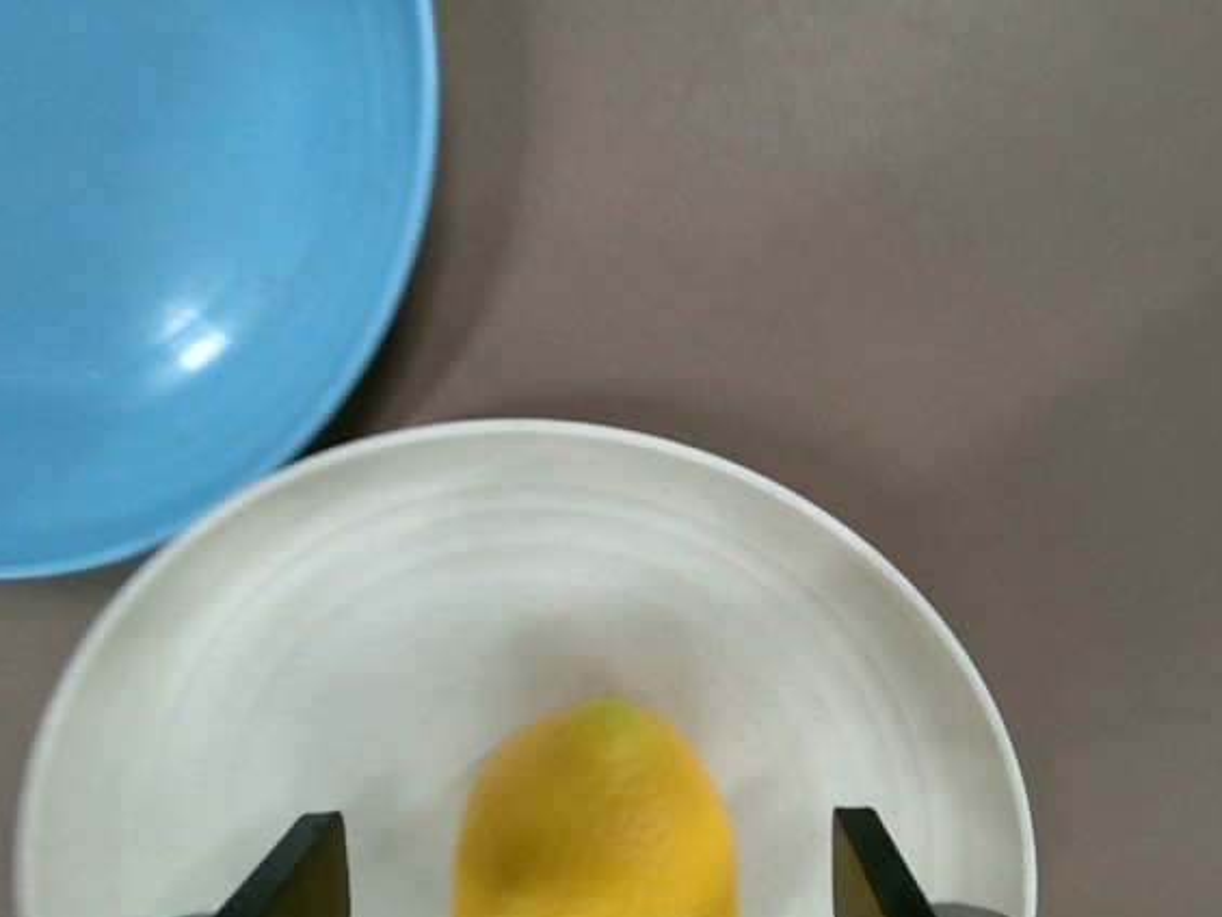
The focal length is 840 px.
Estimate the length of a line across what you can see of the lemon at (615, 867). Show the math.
Physical size ≈ 5.6 cm
Endpoints: (455, 867), (736, 867)
Size in the image = 736 - 455 = 281 px
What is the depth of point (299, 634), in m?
0.188
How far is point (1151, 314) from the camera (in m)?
0.192
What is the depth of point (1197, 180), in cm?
18.7
